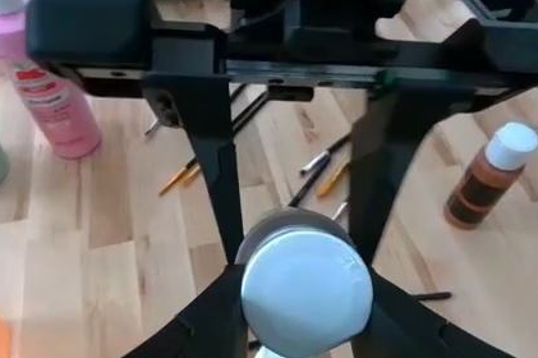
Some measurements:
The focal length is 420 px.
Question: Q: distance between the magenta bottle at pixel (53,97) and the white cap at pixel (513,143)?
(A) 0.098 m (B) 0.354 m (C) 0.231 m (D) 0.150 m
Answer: (B)

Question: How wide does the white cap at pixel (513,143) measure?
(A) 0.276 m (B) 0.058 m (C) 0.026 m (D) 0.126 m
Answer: (C)

